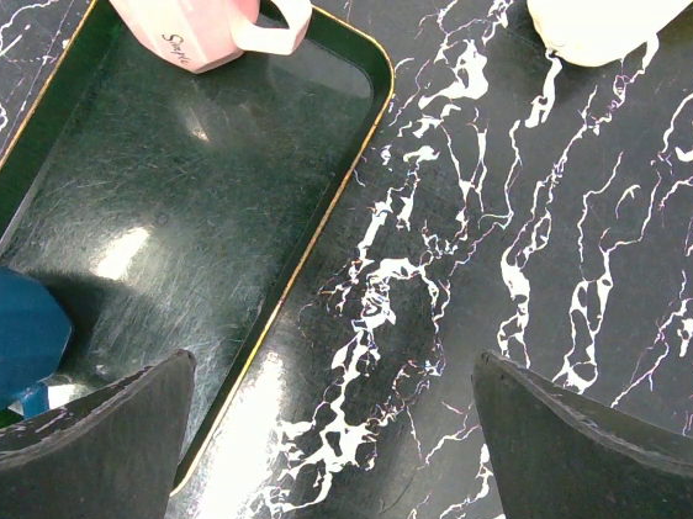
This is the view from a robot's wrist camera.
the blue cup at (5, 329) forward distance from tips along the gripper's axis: 1.7 inches
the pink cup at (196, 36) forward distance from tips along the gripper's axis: 7.1 inches
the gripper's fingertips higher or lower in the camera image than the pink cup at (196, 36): lower
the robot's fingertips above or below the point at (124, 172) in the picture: below
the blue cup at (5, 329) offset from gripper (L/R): left by 5.7 inches
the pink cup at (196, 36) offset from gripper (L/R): left by 2.8 inches
